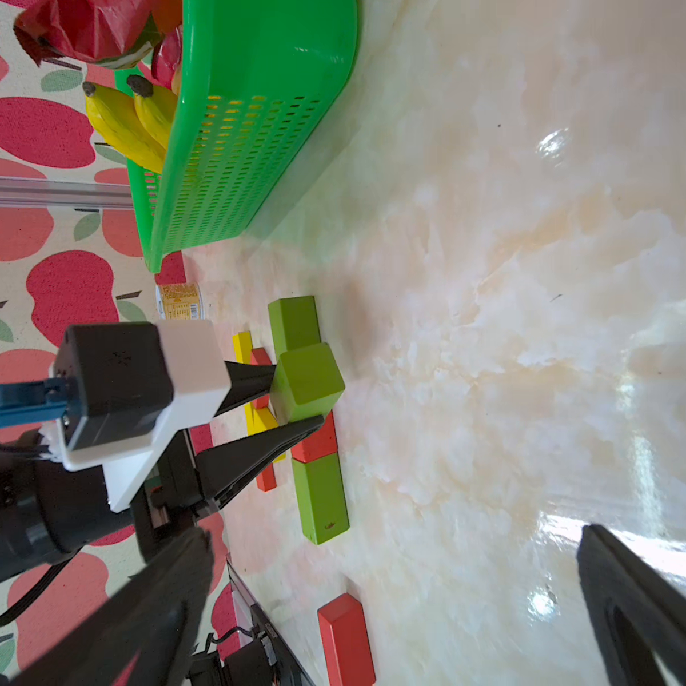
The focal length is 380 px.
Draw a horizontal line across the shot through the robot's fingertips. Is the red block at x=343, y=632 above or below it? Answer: Below.
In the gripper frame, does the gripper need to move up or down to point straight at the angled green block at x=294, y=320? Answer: Down.
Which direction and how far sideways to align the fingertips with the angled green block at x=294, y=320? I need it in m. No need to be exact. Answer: Left: 0.08 m.
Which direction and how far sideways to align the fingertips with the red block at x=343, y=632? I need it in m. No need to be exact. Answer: Left: 0.04 m.
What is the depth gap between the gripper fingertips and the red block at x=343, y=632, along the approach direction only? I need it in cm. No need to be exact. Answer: Around 11 cm.
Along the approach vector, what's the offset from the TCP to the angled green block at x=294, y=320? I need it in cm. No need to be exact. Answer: Around 21 cm.
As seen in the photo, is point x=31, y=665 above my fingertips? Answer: No.
